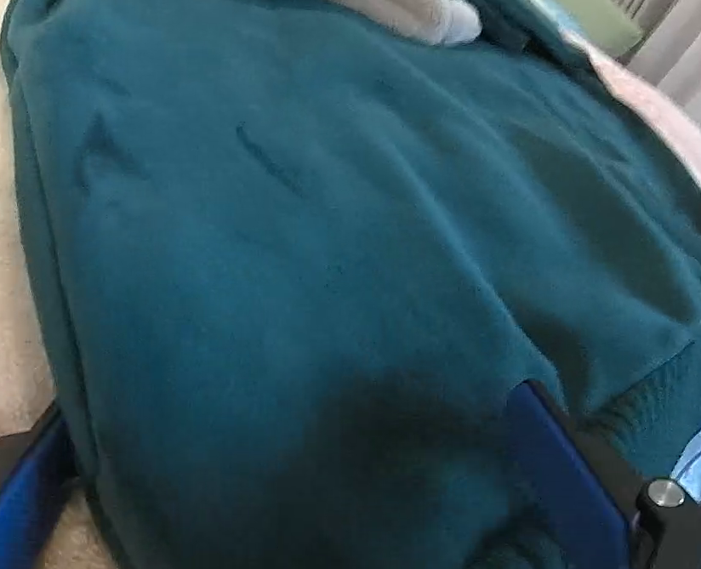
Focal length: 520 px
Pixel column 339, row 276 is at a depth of 139 mm.
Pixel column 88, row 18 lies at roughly 145 mm from the camera.
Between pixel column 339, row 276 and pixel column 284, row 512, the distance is 63 mm.
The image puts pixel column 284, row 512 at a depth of 105 mm.
